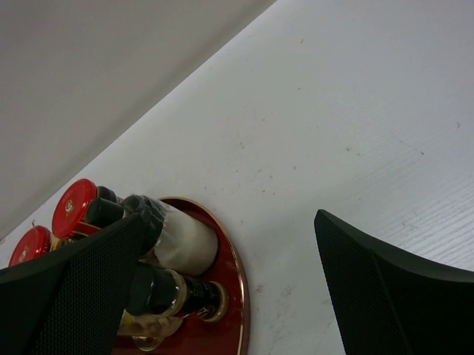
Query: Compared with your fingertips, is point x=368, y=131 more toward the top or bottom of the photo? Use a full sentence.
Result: Point x=368, y=131 is closer to the top edge than the fingertips.
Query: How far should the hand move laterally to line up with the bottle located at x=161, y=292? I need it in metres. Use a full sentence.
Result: Lining my fingers up with the bottle located at x=161, y=292 takes a sideways move of 0.057m to the left.
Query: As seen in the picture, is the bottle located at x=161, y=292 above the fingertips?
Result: No.
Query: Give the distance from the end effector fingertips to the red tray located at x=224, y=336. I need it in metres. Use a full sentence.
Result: The red tray located at x=224, y=336 is located 0.196m from the end effector's fingertips.
